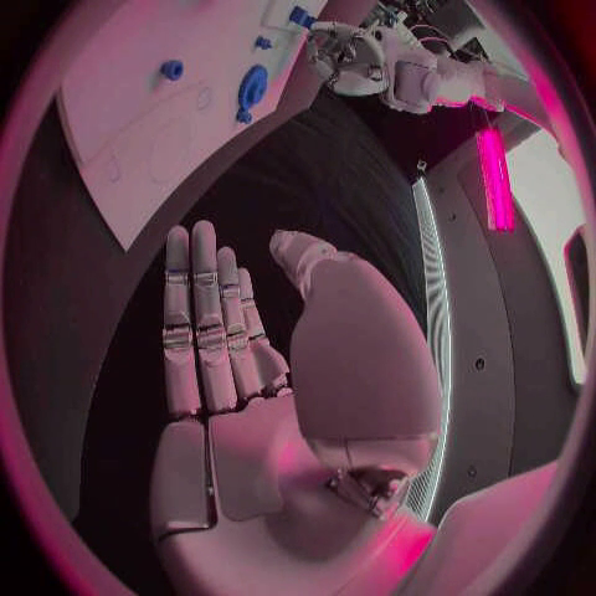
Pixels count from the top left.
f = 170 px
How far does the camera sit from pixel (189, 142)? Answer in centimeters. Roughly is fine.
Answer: about 15 cm
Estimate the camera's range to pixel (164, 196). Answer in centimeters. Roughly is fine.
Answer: about 17 cm
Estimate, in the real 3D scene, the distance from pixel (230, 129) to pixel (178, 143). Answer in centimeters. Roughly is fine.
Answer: about 12 cm
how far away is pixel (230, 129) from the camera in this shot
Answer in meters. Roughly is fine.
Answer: about 0.22 m
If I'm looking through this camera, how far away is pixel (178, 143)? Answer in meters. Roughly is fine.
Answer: about 0.13 m
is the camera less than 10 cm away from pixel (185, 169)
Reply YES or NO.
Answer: NO
